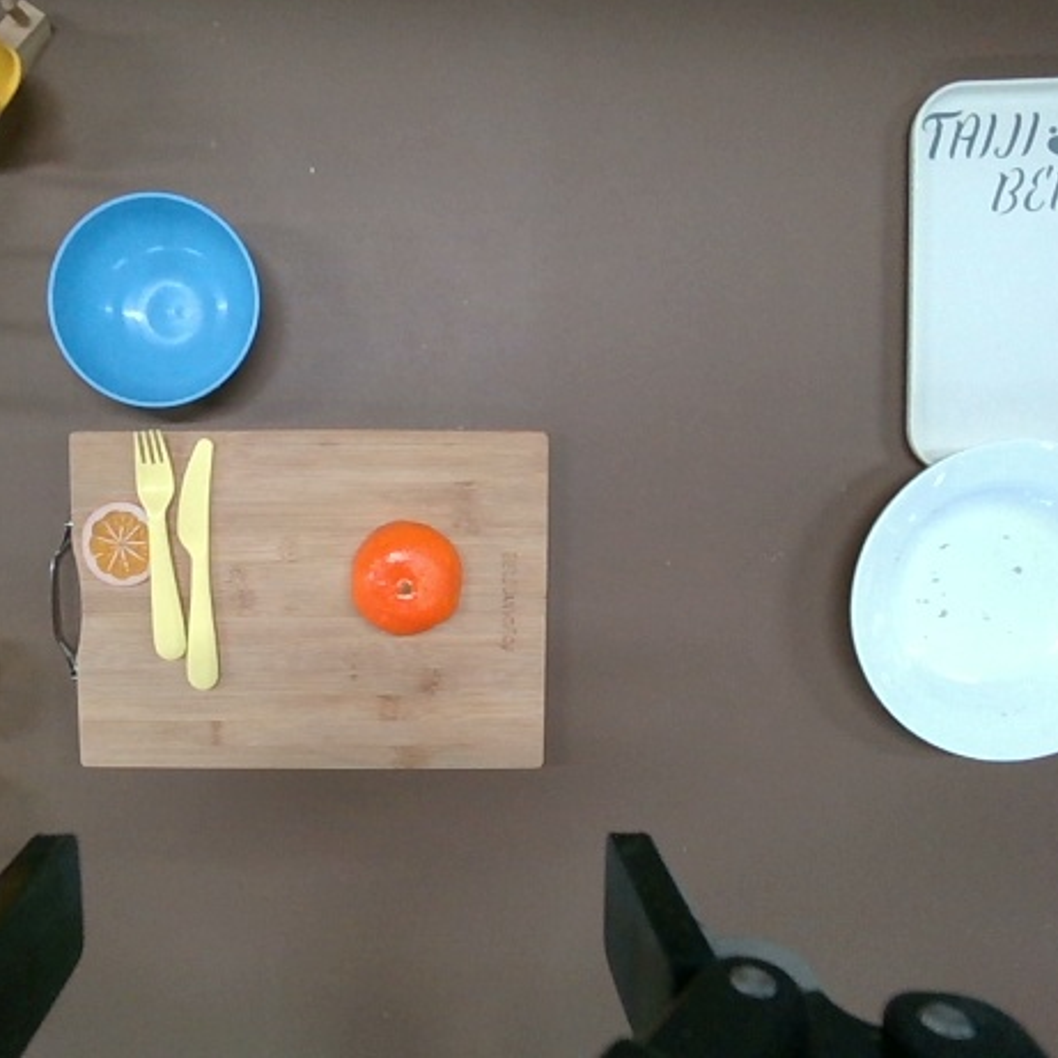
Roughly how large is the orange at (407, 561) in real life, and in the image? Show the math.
Actual size ≈ 7.2 cm
Edges: (407, 522), (407, 634)
Size in the image = 634 − 522 = 112 px
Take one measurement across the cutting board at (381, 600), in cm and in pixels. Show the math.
Actual size ≈ 32.0 cm
Edges: (81, 600), (545, 600)
Size in the image = 545 − 81 = 464 px
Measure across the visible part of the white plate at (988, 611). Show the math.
Actual size ≈ 21.7 cm
Edges: (990, 446), (990, 758)
Size in the image = 758 − 446 = 312 px
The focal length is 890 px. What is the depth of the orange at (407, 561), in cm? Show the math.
Distance = focal length × actual size ÷ size in the image = 890 × 7.2 ÷ 112 = 57.2 cm
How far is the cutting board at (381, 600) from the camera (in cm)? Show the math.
Distance = focal length × actual size ÷ size in the image = 890 × 32.0 ÷ 464 = 61.4 cm
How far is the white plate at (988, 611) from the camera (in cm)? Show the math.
Distance = focal length × actual size ÷ size in the image = 890 × 21.7 ÷ 312 = 61.9 cm
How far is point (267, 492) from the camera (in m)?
0.608
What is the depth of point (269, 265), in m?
0.611
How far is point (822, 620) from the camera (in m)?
0.633
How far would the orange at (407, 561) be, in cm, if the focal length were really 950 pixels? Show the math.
Distance = focal length × actual size ÷ size in the image = 950 × 7.2 ÷ 112 = 61.1 cm
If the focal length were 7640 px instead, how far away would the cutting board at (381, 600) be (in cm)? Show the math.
Distance = focal length × actual size ÷ size in the image = 7640 × 32.0 ÷ 464 = 526.9 cm
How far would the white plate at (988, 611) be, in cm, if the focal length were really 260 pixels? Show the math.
Distance = focal length × actual size ÷ size in the image = 260 × 21.7 ÷ 312 = 18.1 cm
